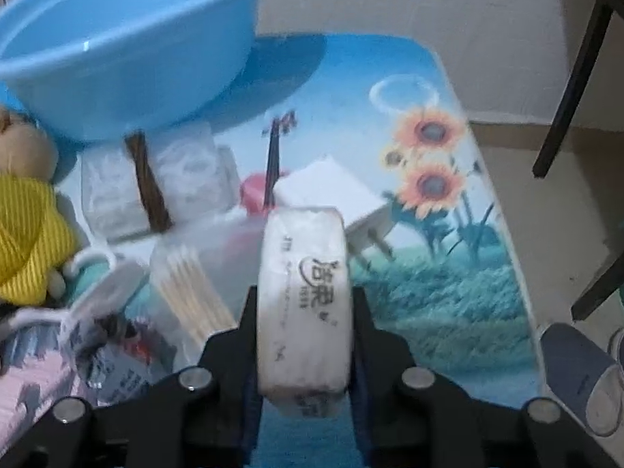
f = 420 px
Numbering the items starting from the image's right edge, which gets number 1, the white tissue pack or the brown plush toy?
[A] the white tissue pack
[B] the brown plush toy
A
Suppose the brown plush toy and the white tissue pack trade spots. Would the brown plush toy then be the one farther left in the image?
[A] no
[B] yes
A
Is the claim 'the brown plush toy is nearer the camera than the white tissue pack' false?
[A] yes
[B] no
A
